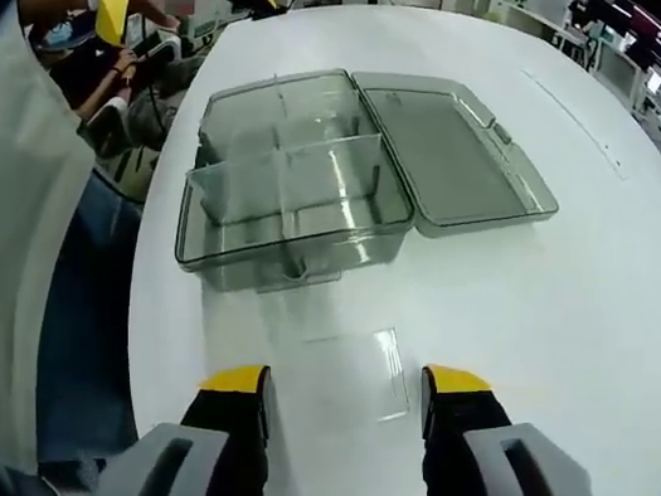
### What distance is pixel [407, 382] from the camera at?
~12.3 centimetres

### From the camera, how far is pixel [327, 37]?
~35.4 centimetres

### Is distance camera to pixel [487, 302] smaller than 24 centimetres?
Yep

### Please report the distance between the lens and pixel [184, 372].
~13.0 centimetres

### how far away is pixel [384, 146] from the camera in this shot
~14.0 centimetres

